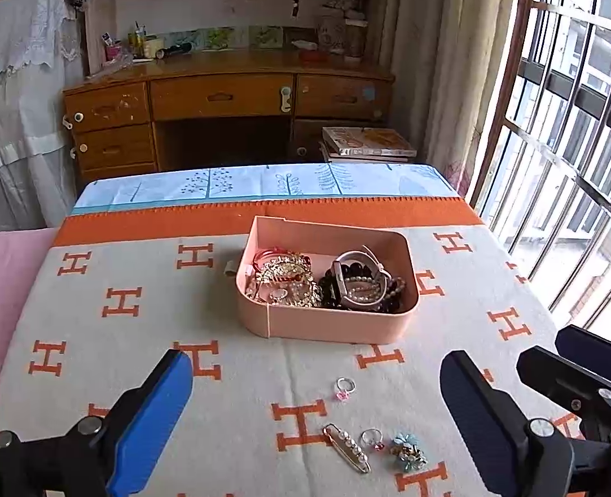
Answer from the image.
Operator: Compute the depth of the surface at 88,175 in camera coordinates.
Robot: The depth of the surface at 88,175 is 114cm.
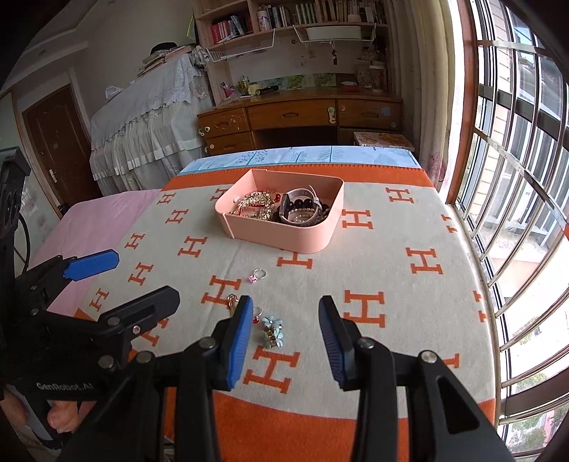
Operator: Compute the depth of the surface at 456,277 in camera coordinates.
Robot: The depth of the surface at 456,277 is 21cm.
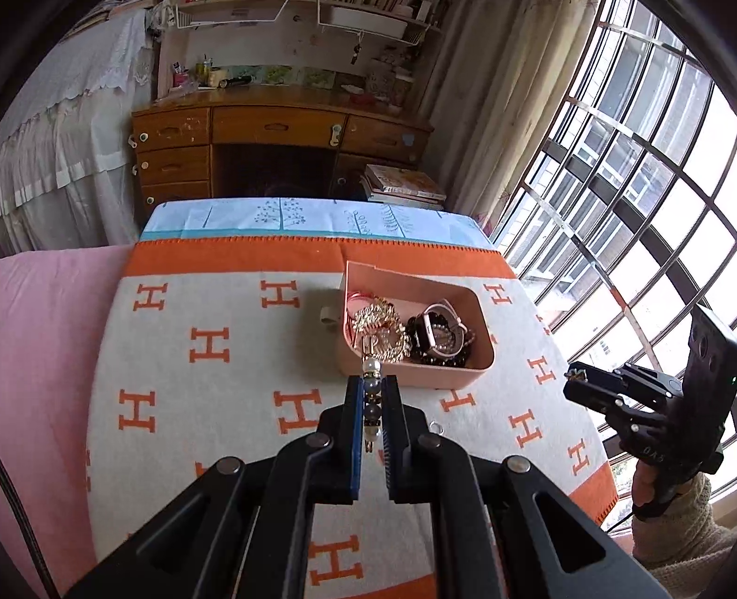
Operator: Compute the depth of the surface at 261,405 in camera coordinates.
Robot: The depth of the surface at 261,405 is 25cm.
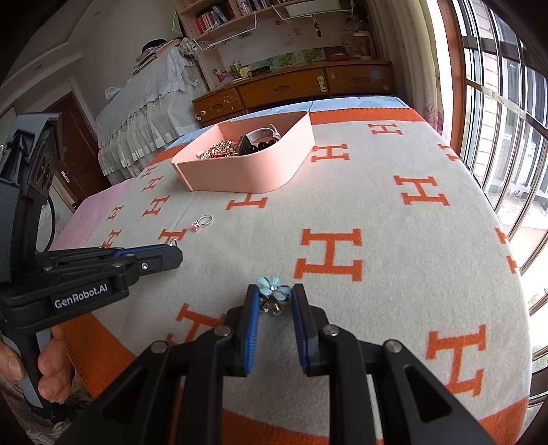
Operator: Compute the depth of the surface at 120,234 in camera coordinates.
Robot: The depth of the surface at 120,234 is 27cm.
